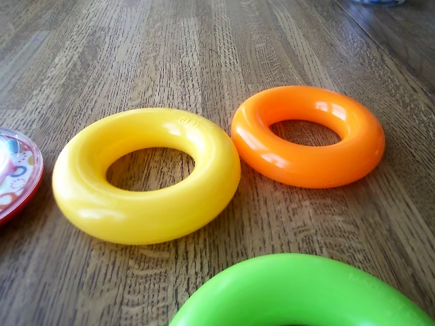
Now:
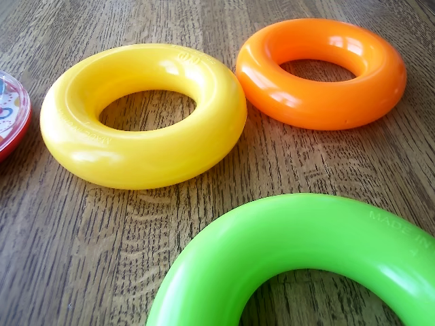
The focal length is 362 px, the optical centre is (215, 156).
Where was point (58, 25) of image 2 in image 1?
[69, 84]
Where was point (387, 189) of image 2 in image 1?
[369, 245]
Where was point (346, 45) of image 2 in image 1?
[331, 110]
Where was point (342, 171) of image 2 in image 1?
[328, 227]
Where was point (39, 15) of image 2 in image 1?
[52, 74]
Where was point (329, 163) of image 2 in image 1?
[316, 219]
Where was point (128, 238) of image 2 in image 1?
[129, 293]
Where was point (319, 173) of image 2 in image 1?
[306, 229]
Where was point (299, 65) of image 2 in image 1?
[288, 125]
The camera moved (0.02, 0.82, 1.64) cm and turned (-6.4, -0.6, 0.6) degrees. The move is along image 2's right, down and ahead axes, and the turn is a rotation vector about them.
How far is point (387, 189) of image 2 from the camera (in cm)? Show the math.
Match in image 1: (369, 245)
Lens distortion: small
With the camera's turn undone = (369, 245) rotated by (6.4, 0.6, -0.6) degrees = (371, 202)
Disparity in x = 371 − 387 = -16 px
Pixels from centre = 371 − 215 = 156 px
Depth = (focal length × move right − pixels from centre × move ahead) / disparity = (362 × 0.02 − 156 × 1.64) / (-16) = (7.24 − 255.84) / (-16) = -248.6 / (-16) = 15.5 cm
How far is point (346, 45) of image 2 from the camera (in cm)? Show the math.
Match in image 1: (331, 110)
Lens distortion: small
With the camera's turn undone = (331, 110) rotated by (6.4, 0.6, -0.6) degrees = (337, 67)
Disparity in y = 67 − 45 = 22 px
Pixels from centre = 67 − 156 = -89 px
Depth = (focal length × move down − pixels from centre × move ahead) / disparity = (362 × 0.82 − (-89) × 1.64) / 22 = (296.84 − (-145.96)) / 22 = 442.8 / 22 = 20.1 cm
